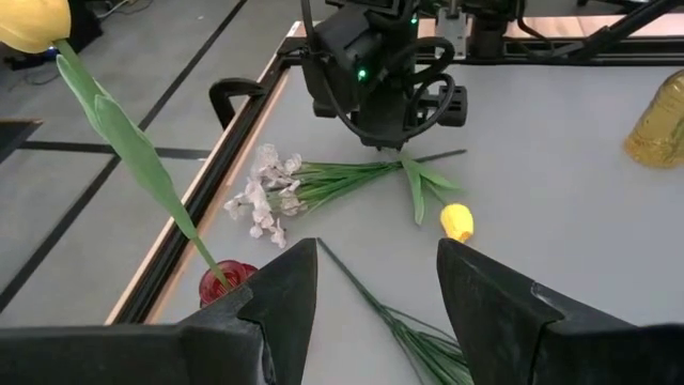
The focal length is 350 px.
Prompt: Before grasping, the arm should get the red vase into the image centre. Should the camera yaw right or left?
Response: left

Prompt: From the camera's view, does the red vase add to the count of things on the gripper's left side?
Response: yes

